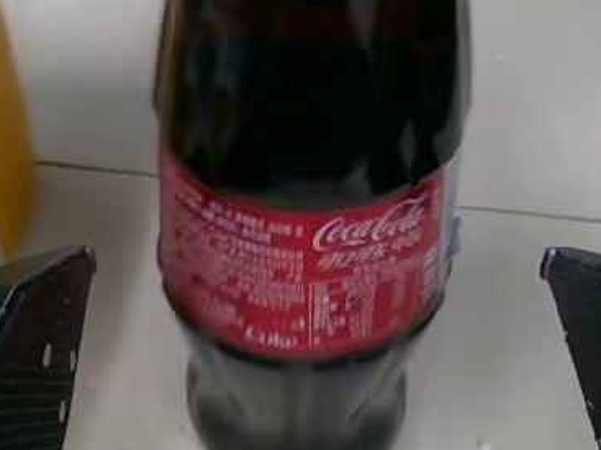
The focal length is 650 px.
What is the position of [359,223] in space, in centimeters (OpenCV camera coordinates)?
(0.8, 0.0, 9.6)

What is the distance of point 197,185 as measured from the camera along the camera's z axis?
0.321 feet

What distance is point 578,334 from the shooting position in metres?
0.099

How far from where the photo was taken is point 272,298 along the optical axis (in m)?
0.102

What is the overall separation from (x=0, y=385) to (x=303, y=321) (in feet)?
0.168

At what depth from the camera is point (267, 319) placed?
10.5 centimetres

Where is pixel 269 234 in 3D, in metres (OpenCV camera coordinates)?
(-0.005, 0.001, 0.096)

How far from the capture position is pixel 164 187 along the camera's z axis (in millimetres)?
108

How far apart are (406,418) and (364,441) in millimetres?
21

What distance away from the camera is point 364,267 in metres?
0.101

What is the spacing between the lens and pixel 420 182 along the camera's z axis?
0.328 feet

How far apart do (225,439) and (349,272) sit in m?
0.085

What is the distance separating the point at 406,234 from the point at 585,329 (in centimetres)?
2.8

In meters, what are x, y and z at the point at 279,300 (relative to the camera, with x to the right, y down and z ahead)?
(-0.003, 0.012, 0.102)

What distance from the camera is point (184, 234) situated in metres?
0.105

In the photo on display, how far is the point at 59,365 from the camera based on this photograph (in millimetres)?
81

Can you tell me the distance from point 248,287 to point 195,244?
1.1 centimetres

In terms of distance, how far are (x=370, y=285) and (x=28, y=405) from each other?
0.055m
